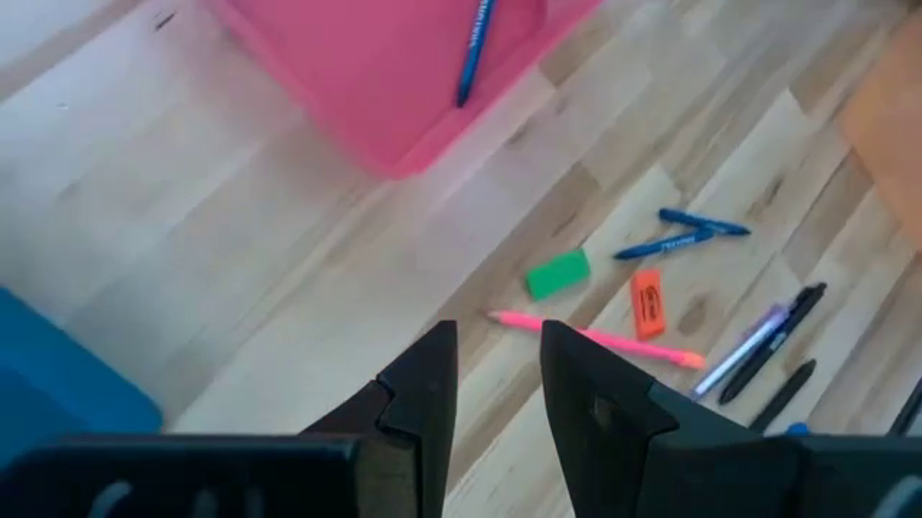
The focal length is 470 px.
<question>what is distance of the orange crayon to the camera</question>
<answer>33.1 centimeters</answer>
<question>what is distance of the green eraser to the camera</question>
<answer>31.0 centimeters</answer>
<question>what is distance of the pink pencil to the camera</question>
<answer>33.2 centimeters</answer>
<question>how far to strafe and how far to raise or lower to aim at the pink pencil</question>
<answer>Right 11.9 centimeters / down 11.5 centimeters</answer>
